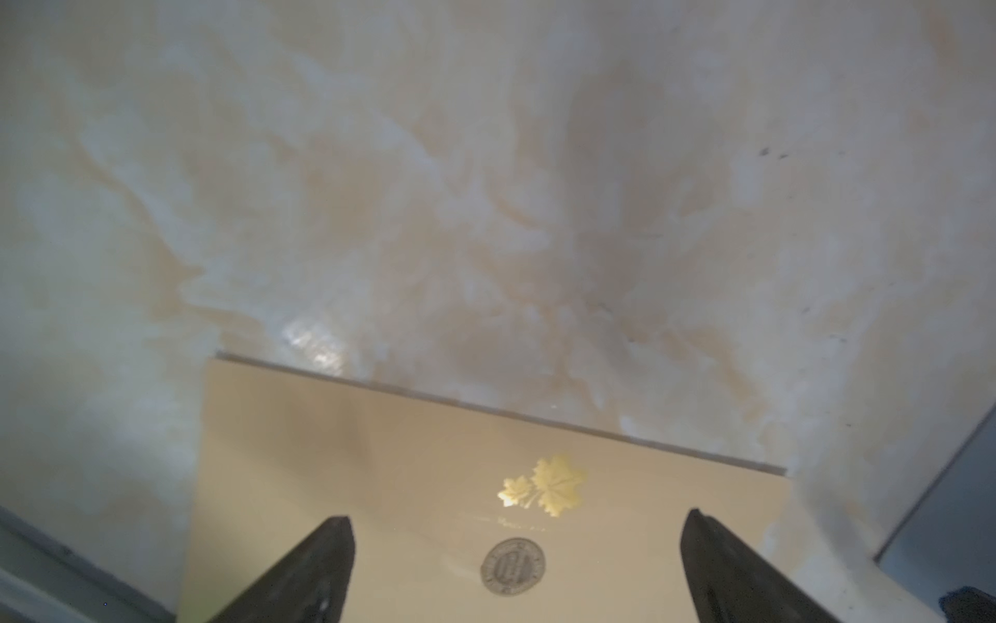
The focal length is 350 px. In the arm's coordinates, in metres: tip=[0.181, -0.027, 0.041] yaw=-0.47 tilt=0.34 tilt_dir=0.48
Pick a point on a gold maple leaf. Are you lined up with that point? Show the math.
Gold maple leaf: at (543, 483)
Going straight down, the gripper lands at: (492, 461)
Gap right in the image ≈ 0.019 m
Gap up in the image ≈ -0.012 m
Image right, in the arm's axes = (cos(yaw), sin(yaw)) = (cos(-0.47), sin(-0.47)) = (0.892, -0.453)
Image up, in the arm's axes = (-sin(yaw), cos(yaw)) = (0.453, 0.892)
Move = gap right × image right + gap up × image up = 0.019 × (0.892, -0.453) + (-0.012) × (0.453, 0.892) = (0.012, -0.019) m
Goal = tip + move = (0.181, -0.027) + (0.012, -0.019) = (0.193, -0.046) m
Distance to move = √(0.012² + (-0.019)²) = 0.022 m
Lined up (within 0.02 m)? 0.022 ≥ 0.02, so no
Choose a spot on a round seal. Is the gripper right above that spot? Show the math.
Round seal: at (512, 566)
Going straight down, the gripper lands at: (492, 461)
Gap right in the image ≈ 0.007 m
Gap up in the image ≈ -0.043 m
Image right, in the arm's axes = (cos(yaw), sin(yaw)) = (cos(-0.47), sin(-0.47)) = (0.892, -0.453)
Image up, in the arm's axes = (-sin(yaw), cos(yaw)) = (0.453, 0.892)
Move = gap right × image right + gap up × image up = 0.007 × (0.892, -0.453) + (-0.043) × (0.453, 0.892) = (-0.013, -0.042) m
Goal = tip + move = (0.181, -0.027) + (-0.013, -0.042) = (0.168, -0.069) m
Distance to move = √((-0.013)² + (-0.042)²) = 0.044 m
Lined up (within 0.02 m)? 0.044 ≥ 0.02, so no
